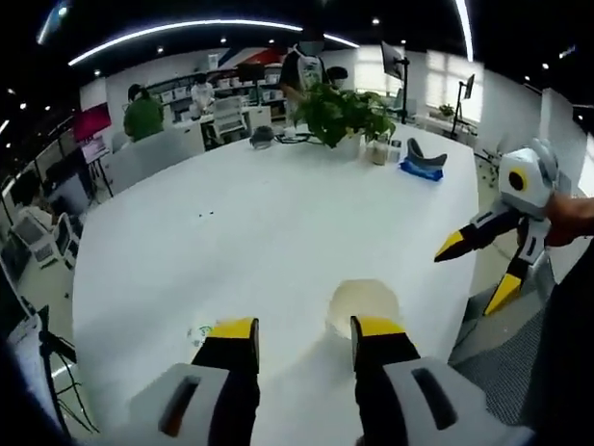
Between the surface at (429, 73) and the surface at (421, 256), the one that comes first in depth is the surface at (421, 256).
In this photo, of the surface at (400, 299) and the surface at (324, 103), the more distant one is the surface at (324, 103).
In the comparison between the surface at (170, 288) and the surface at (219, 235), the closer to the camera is the surface at (170, 288).
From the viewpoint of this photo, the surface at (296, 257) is 38.3cm away.
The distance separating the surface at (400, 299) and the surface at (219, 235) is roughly 39.5cm.
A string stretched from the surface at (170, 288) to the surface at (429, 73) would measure 587.2cm.
